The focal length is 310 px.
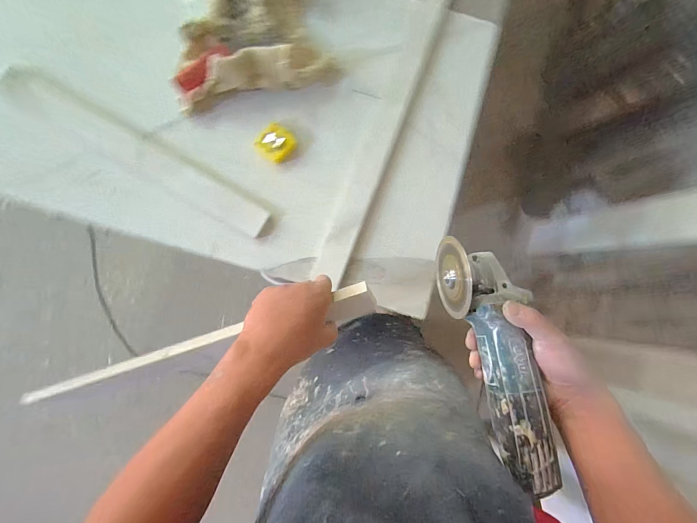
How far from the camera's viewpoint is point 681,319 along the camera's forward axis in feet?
3.358

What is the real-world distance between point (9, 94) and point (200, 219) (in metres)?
0.389

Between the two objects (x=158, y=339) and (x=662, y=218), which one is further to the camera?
(x=158, y=339)

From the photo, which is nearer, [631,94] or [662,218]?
[662,218]

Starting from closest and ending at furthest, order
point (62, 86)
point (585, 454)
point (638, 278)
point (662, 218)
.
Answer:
point (585, 454), point (62, 86), point (662, 218), point (638, 278)

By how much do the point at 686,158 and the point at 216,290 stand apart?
1790mm

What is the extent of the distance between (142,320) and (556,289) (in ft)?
5.555

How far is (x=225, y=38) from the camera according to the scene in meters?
0.549

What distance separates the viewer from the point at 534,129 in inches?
57.92

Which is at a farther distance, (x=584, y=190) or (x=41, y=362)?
(x=584, y=190)

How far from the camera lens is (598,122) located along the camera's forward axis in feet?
4.205

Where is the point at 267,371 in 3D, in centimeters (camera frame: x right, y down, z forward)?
(-7.9, 10.7, 30.5)

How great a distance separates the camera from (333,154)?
0.564 m

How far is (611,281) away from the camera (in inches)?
46.46

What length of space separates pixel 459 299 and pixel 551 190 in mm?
1479

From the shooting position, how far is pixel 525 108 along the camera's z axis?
4.847ft

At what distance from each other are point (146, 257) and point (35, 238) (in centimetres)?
43.4

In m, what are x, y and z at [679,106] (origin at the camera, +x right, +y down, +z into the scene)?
(1.108, -0.519, 1.055)

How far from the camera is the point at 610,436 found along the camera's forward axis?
314mm

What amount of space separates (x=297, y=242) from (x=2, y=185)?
1.868ft

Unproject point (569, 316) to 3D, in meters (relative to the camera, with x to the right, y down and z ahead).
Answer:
(0.927, 0.232, 1.321)

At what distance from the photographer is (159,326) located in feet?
4.103

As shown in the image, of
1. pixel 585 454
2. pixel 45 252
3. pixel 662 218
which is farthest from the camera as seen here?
pixel 45 252
